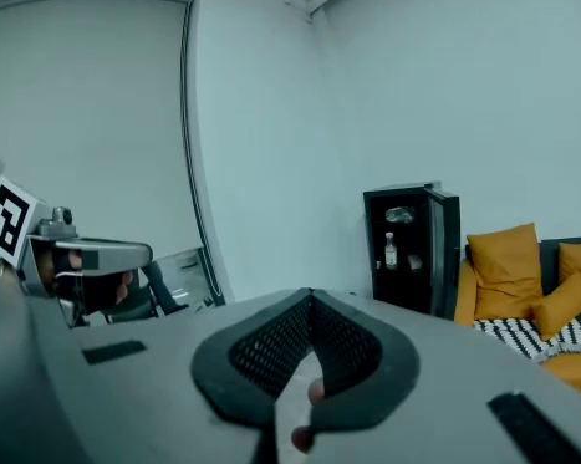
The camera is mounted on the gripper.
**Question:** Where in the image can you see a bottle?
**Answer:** (391, 251)

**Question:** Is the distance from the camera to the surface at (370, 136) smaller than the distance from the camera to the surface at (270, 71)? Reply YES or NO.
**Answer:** NO.

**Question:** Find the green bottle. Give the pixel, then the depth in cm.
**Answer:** Green bottle not found.

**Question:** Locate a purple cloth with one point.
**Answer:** Can't see any purple cloth.

